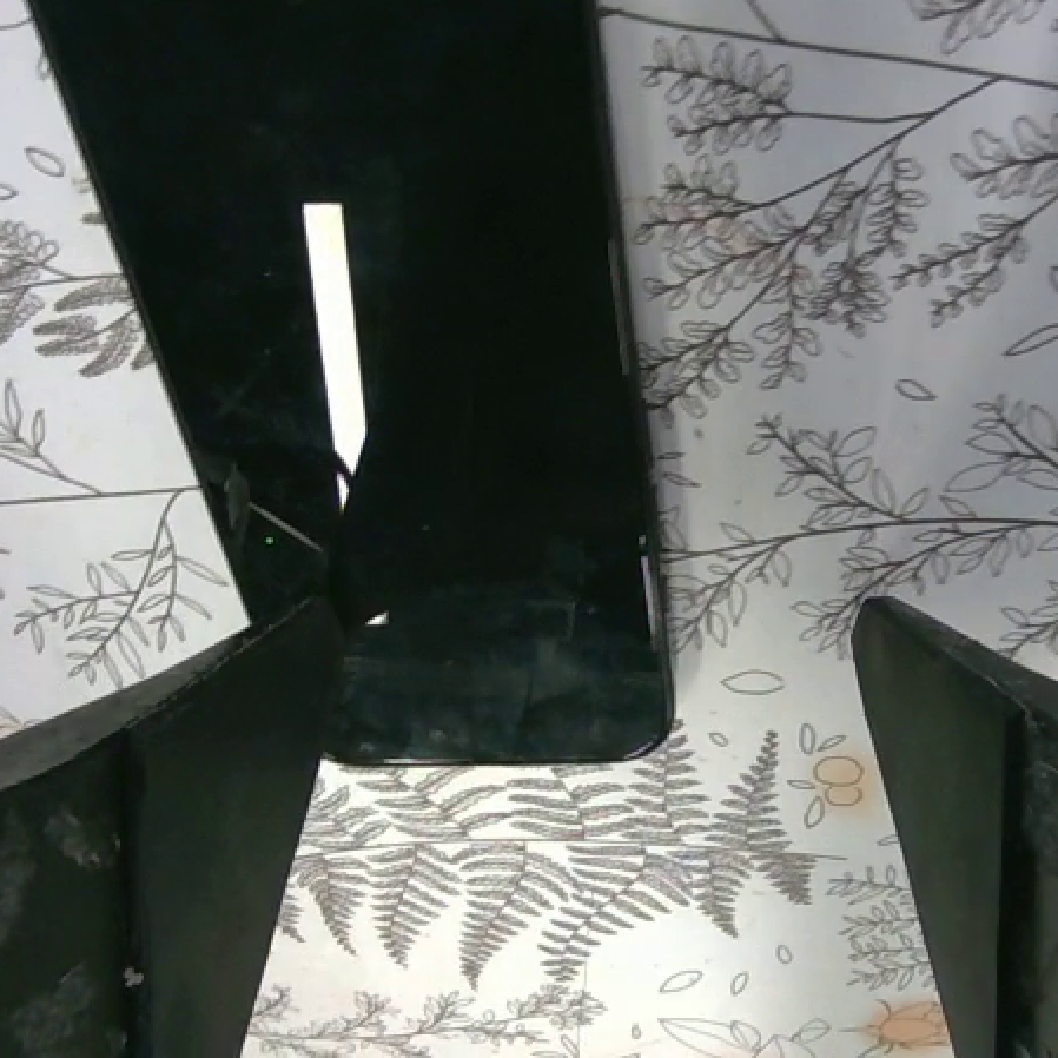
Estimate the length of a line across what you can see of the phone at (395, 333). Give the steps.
True size ≈ 7.0 cm
Opposite edges: (160, 362), (626, 305)
Size in the image = √((626 − 160)² + (362 − 305)²) = 469 px
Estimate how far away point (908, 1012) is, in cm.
20.9
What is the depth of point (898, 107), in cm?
11.6
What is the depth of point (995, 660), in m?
0.111
